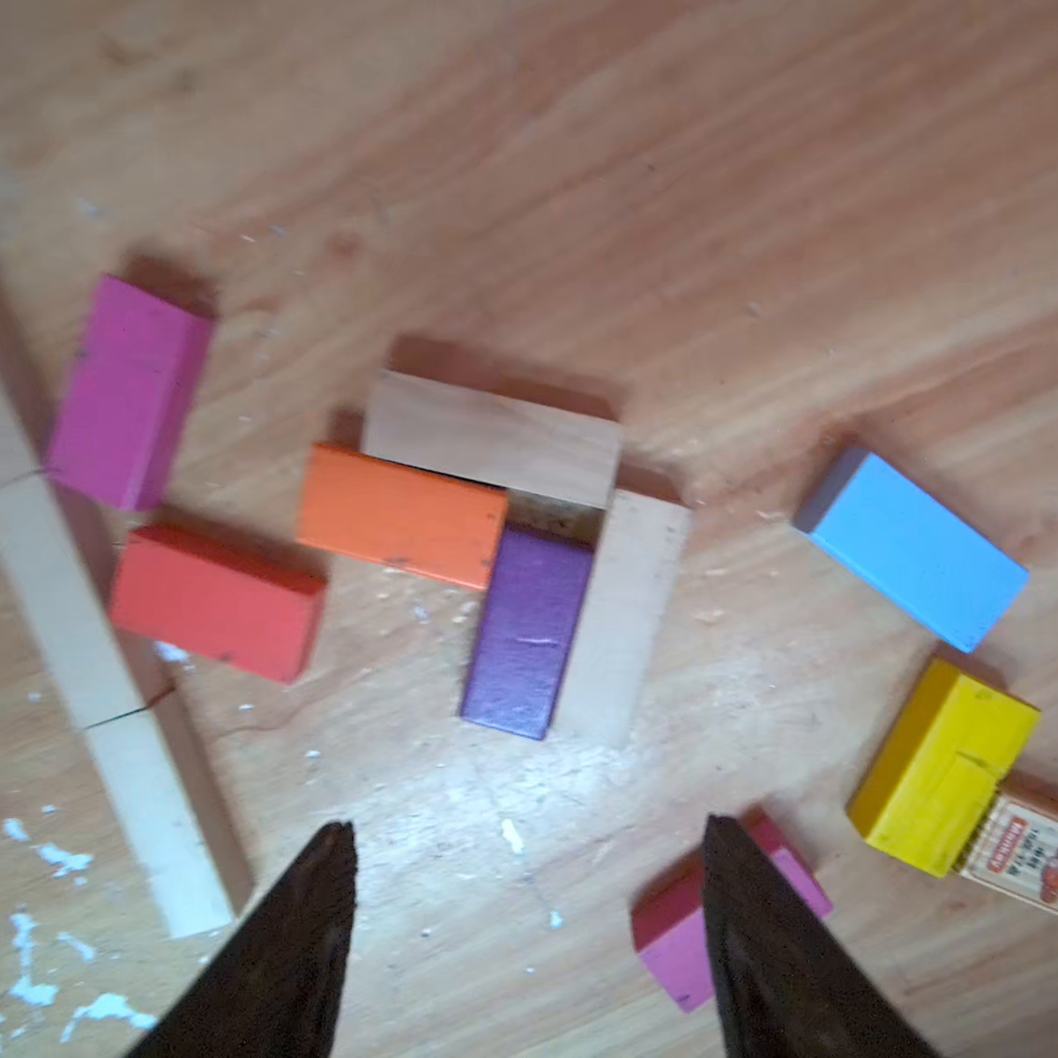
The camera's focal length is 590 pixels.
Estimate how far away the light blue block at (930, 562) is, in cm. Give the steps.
True size ≈ 6.5 cm
Edges: (823, 482), (1001, 616)
Size in the image = √((1001 - 823)² + (616 - 482)²) = 223 px
Depth = focal length · true size / size in the image = 590 · 6.5 / 223 = 17.2 cm
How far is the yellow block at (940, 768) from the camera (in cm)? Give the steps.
True size ≈ 5.9 cm
Edges: (891, 856), (987, 686)
Size in the image = √((987 - 891)² + (856 - 686)²) = 195 px
Depth = focal length · true size / size in the image = 590 · 5.9 / 195 = 17.9 cm
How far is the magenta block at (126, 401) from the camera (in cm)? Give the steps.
True size ≈ 6.0 cm
Edges: (97, 500), (158, 298)
Size in the image = √((158 - 97)² + (500 - 298)²) = 211 px
Depth = focal length · true size / size in the image = 590 · 6.0 / 211 = 16.8 cm
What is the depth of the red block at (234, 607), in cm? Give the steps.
True size ≈ 6.4 cm
Edges: (119, 567), (315, 636)
Size in the image = √((315 - 119)² + (636 - 567)²) = 208 px
Depth = focal length · true size / size in the image = 590 · 6.4 / 208 = 18.2 cm
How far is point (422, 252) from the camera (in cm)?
18.2
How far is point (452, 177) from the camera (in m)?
0.179
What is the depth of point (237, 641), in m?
0.187
